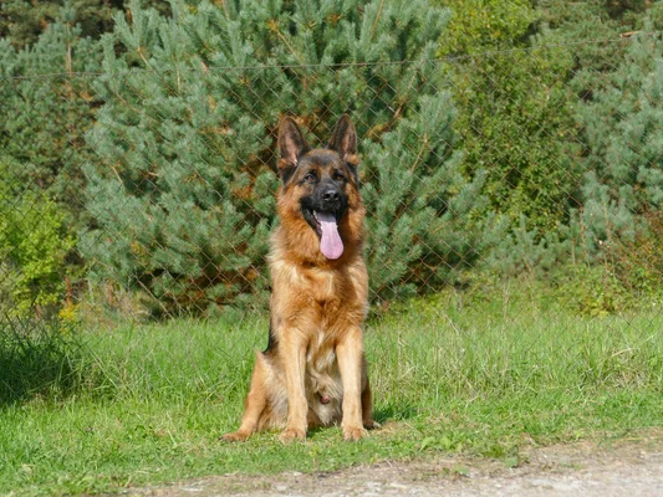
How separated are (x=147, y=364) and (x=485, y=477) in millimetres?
3511

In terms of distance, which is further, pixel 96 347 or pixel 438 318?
pixel 438 318

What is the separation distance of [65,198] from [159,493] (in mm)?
16840

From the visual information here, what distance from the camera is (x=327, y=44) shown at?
1042 cm

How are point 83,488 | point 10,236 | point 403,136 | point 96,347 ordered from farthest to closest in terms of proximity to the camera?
point 10,236
point 403,136
point 96,347
point 83,488

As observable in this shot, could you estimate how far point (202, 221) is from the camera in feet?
33.1

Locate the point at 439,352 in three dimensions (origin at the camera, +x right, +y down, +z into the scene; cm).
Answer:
(83, 80, 728)

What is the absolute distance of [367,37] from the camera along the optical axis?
1021 cm

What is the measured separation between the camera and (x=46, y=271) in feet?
56.6

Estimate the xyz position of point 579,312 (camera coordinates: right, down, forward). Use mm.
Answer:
(3331, 862, 12789)

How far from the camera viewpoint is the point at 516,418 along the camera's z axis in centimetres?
608

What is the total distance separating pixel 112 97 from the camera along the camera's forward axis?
40.5ft

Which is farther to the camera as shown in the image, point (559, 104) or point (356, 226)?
point (559, 104)

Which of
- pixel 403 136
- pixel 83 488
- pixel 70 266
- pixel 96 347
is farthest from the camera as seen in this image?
pixel 70 266

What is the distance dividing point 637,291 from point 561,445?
7.58 meters

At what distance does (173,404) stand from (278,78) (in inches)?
162

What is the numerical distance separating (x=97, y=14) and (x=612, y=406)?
2253 centimetres

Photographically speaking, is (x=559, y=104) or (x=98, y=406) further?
(x=559, y=104)

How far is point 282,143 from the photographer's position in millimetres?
6335

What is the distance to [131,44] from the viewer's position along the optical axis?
39.7 ft

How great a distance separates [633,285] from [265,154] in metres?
5.70

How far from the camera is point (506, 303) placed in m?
8.54

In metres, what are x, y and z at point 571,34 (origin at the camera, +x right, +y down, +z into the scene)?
(6.10, -5.45, 24.14)
